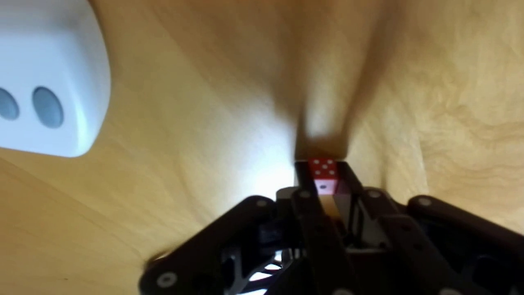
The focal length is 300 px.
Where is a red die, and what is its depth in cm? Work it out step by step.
Position in the image: (322, 166)
Edges: (321, 158), (326, 194)
Apparent size = sqrt((326 - 321)^2 + (194 - 158)^2) = 36 px
Physical size: about 2.0 cm
Distance = focal length * physical size / apparent size = 300 * 2.0 / 36 = 16.7 cm
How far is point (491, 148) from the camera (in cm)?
16.5
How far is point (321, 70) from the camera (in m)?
0.126
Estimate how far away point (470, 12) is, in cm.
11.0
